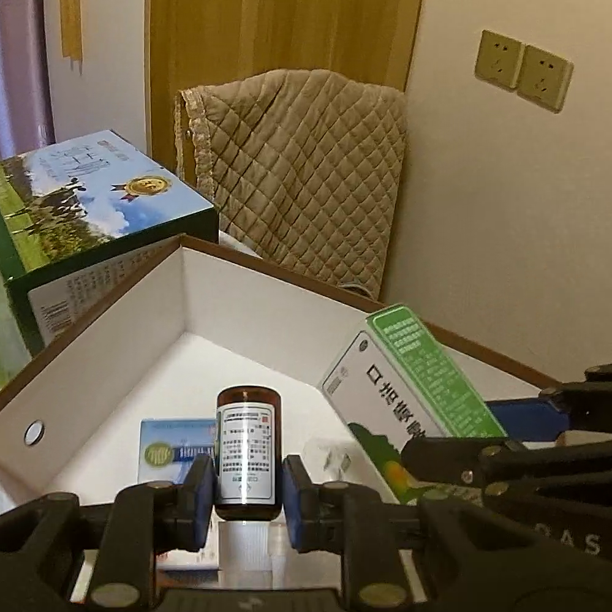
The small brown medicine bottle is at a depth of 13.9 centimetres.
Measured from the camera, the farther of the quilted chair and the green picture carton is the quilted chair.
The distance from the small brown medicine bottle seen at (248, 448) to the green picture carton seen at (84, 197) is 35.6 centimetres.
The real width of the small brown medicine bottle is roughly 2.1 centimetres.
